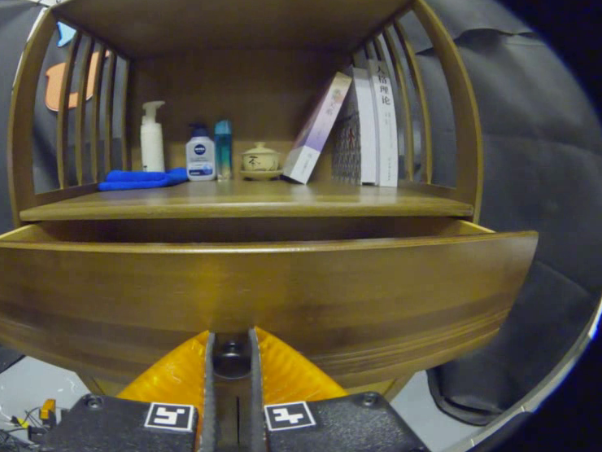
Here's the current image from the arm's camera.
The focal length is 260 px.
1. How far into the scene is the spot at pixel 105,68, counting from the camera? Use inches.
13.2
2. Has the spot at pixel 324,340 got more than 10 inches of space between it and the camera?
no
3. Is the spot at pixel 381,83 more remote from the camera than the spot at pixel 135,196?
yes
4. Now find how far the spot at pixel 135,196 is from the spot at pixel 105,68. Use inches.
16.0
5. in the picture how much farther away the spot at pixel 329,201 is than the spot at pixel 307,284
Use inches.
4.3
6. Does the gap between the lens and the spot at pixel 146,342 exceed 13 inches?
no
